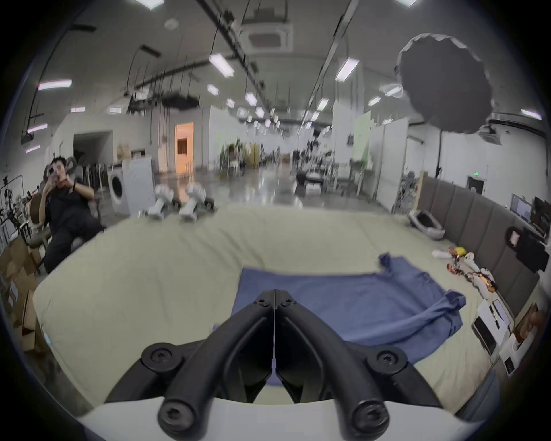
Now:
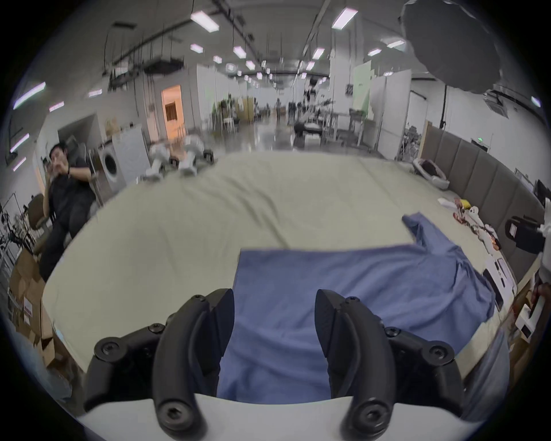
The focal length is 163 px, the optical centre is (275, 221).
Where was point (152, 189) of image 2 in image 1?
[152, 227]
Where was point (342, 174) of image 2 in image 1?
[337, 233]
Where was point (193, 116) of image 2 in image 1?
[202, 155]
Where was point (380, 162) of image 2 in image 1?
[375, 216]
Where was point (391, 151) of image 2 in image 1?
[389, 199]
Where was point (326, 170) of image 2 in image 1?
[322, 228]
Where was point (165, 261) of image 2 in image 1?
[155, 308]
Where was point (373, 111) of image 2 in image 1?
[372, 160]
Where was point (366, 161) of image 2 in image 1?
[361, 217]
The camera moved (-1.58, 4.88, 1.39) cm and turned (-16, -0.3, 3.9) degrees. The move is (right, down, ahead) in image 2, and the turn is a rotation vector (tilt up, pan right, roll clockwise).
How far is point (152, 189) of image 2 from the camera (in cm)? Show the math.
Match in image 1: (152, 227)
Lens distortion: too large to triangulate
Depth ≈ 64.9 cm
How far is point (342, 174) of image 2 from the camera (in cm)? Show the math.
Match in image 1: (337, 233)
Lens distortion: small
Without the rotation = (337, 233) rotated by (16, 0.3, -3.9) degrees = (338, 183)
Shift in y = 183 - 174 = 9 px, too small to triangulate
Depth ≈ 69.6 cm
